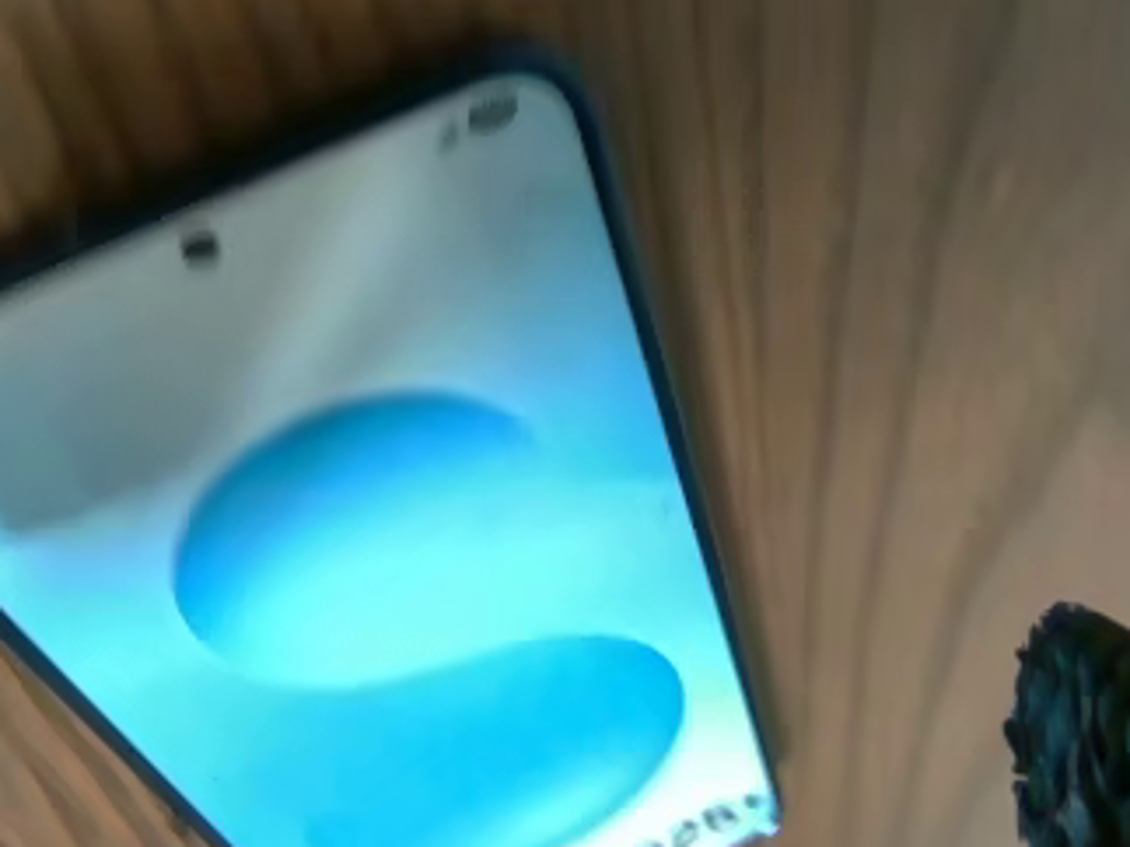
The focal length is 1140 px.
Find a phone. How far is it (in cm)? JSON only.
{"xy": [264, 442], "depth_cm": 11.0}
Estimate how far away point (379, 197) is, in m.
0.102
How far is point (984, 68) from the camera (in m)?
0.128
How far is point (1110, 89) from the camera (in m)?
0.136
